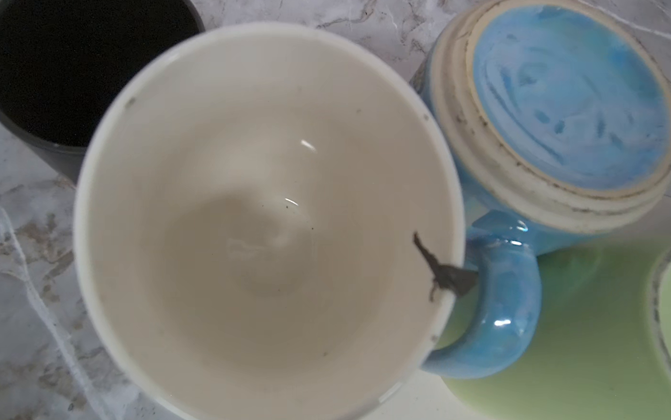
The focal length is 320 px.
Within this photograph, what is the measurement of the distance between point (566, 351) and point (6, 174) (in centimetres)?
28.9

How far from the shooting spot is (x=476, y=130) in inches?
4.05

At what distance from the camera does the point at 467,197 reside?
11.1 centimetres

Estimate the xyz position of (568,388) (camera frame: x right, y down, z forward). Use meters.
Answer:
(0.080, 0.059, 0.127)

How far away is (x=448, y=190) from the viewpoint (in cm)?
7.1

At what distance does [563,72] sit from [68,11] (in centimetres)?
18.4

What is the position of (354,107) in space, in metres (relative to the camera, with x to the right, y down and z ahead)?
(0.004, -0.023, 0.080)

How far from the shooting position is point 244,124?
0.085m

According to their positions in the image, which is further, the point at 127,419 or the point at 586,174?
the point at 127,419

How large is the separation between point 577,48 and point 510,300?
0.079m

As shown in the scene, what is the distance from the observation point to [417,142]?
74 mm

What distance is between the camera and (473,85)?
106 millimetres

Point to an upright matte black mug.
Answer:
(86, 59)

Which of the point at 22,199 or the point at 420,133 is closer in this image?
the point at 420,133

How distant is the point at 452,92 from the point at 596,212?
0.166 feet

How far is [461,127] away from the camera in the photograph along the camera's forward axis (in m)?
0.104

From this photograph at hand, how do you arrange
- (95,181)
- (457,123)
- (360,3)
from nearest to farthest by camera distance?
(95,181) → (457,123) → (360,3)

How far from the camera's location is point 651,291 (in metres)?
0.114
